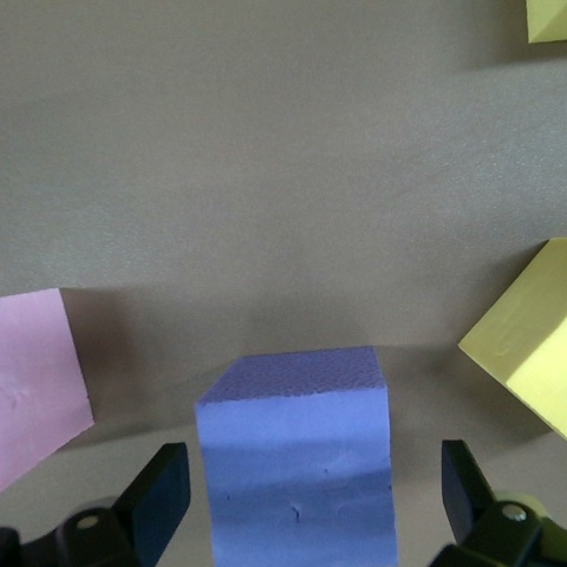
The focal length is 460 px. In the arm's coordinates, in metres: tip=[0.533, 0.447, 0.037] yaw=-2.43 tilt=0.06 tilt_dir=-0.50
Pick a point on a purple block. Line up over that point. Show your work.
Purple block: at (295, 473)
Spot straight below the gripper: (315, 452)
Error right in the picture ≈ -0.003 m
Error up in the picture ≈ 0.004 m
Picture right, in the arm's axes = (cos(yaw), sin(yaw)) = (cos(-2.43), sin(-2.43)) = (-0.757, -0.653)
Picture up, in the arm's axes = (-sin(yaw), cos(yaw)) = (0.653, -0.757)
Move = error right × picture right + error up × picture up = -0.003 × (-0.757, -0.653) + 0.004 × (0.653, -0.757) = (0.005, -0.001) m
Goal = tip + move = (0.533, 0.447) + (0.005, -0.001) = (0.538, 0.446) m
Distance to move = √(0.005² + (-0.001)²) = 0.005 m
Lined up before moving (within 0.02 m)? 0.005 < 0.02, so yes
